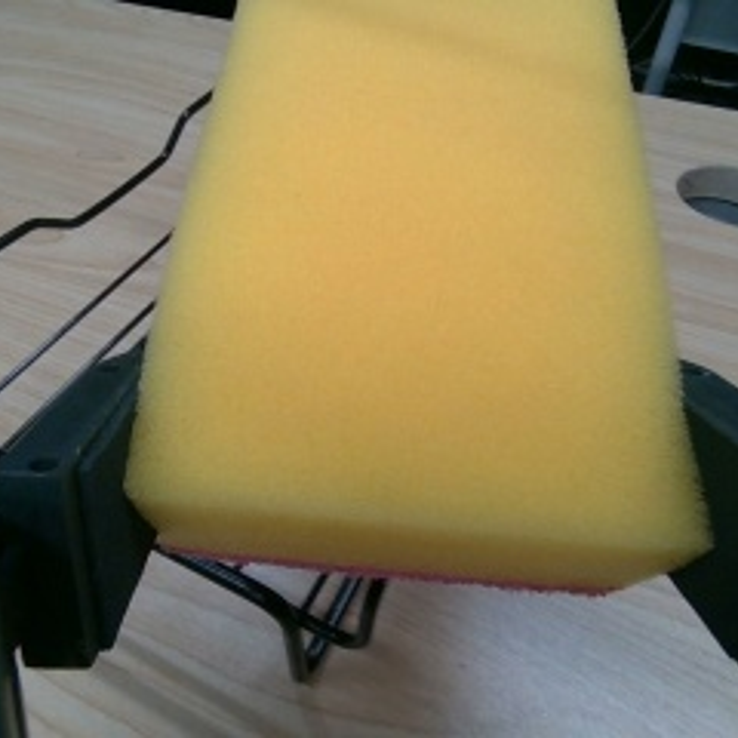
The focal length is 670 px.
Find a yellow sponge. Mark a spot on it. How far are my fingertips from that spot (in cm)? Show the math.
Where the fingertips would meet: pixel (390, 407), depth ≈ 11.2 cm
Yellow sponge: pixel (407, 422), depth ≈ 7.6 cm
Forward = object depth - fingertip depth = 7.6 - 11.2 = -3.6 cm
Right of the fingertips ≈ -0.1 cm
Down from the fingertips ≈ 0.0 cm
Straight-line distance = √(forward² + right² + down²) = √((-3.6)² + (-0.1)² + 0.0²) = 3.6 cm
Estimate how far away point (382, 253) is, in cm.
8.6
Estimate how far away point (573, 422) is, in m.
0.077
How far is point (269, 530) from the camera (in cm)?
7.5
